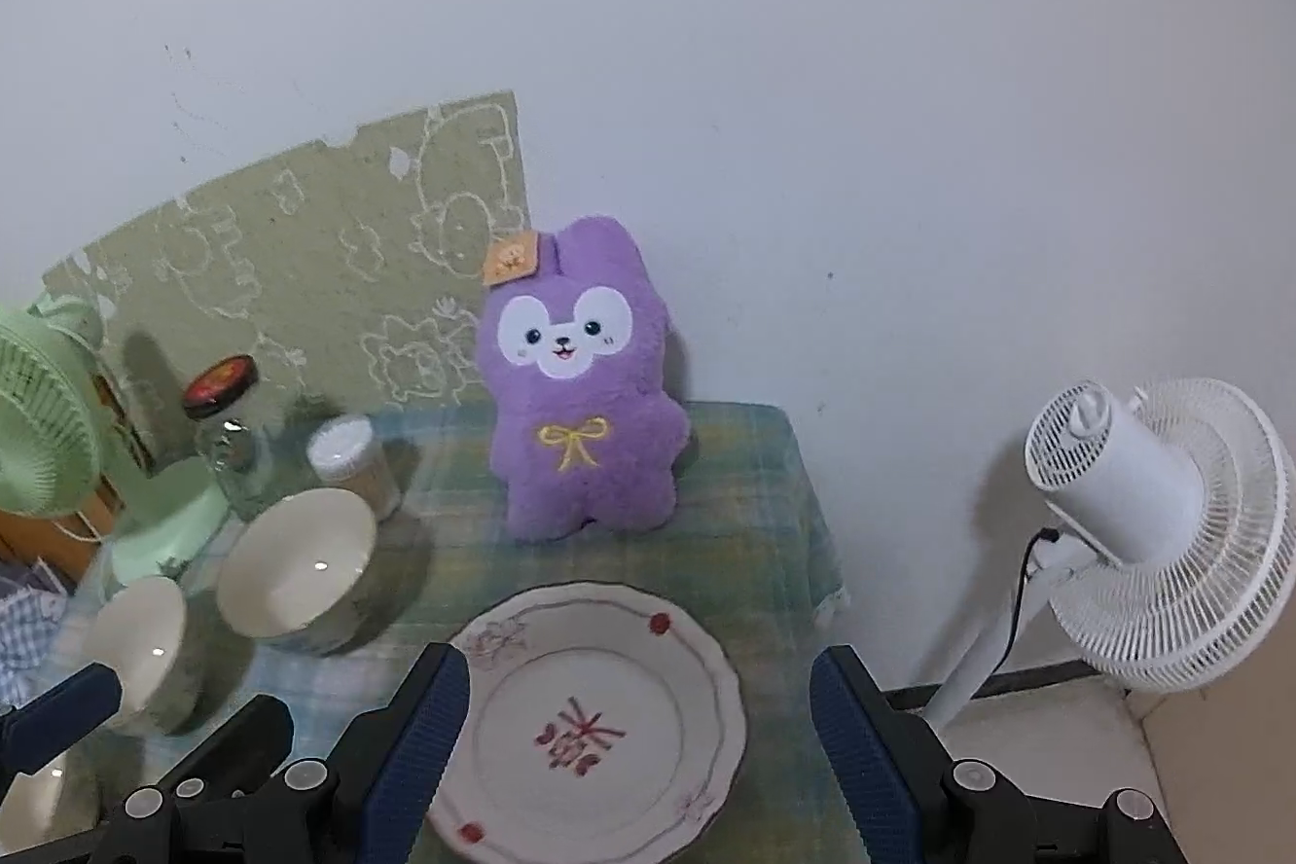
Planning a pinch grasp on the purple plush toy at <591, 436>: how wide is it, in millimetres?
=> 119 millimetres or so.
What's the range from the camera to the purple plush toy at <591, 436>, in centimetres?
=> Looks like 38.2 centimetres.
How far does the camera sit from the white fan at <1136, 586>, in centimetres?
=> Estimated at 37.0 centimetres.
